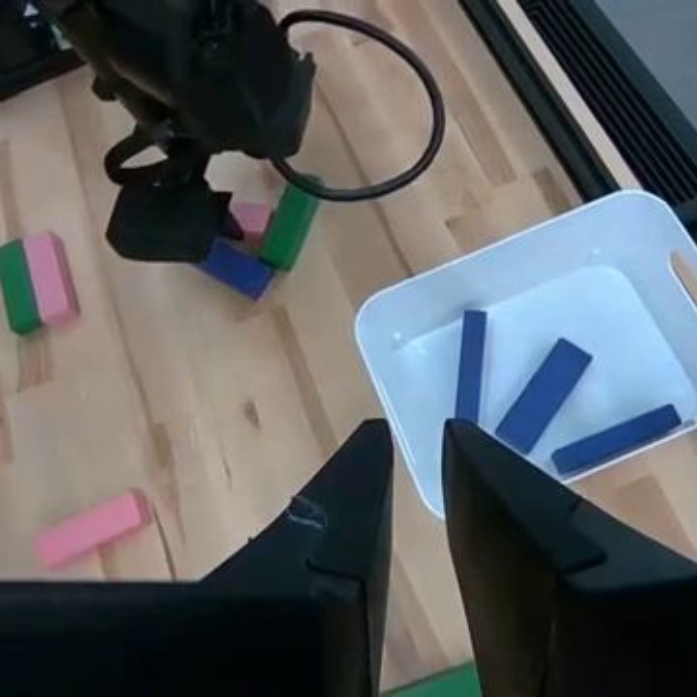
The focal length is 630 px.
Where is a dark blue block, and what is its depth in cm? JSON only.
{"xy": [636, 432], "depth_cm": 37.0}
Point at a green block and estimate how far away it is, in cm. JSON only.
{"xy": [8, 254], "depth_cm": 48.7}
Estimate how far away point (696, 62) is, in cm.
145.3
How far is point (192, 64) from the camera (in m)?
0.26
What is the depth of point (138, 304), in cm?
47.3
